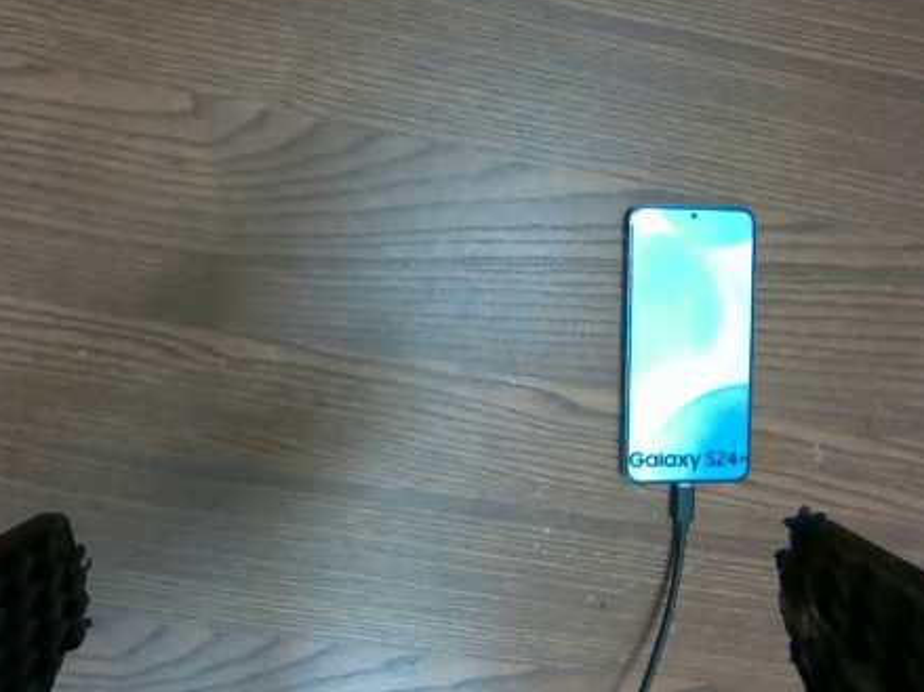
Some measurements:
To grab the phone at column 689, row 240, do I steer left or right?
Right, I think.
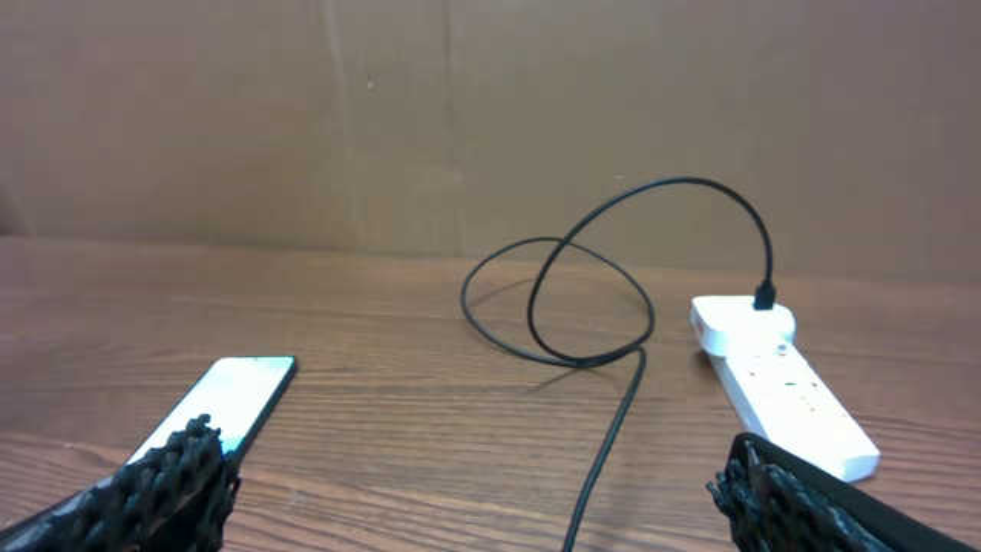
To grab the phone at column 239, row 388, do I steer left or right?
Left, I think.
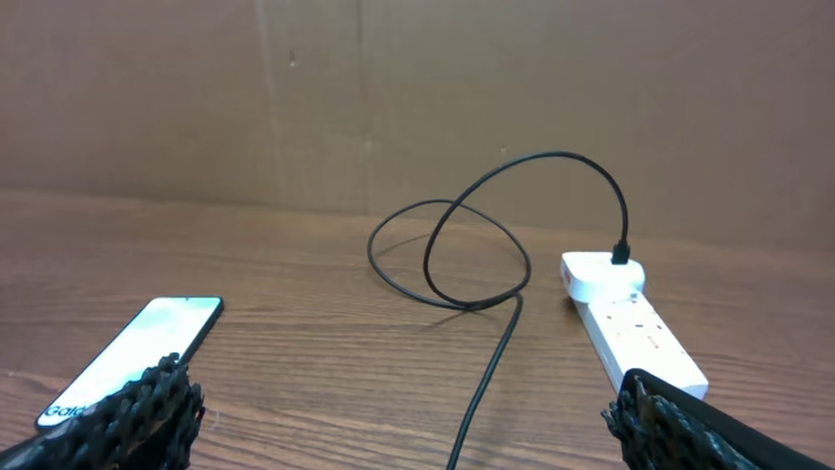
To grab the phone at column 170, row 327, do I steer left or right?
Left, I think.
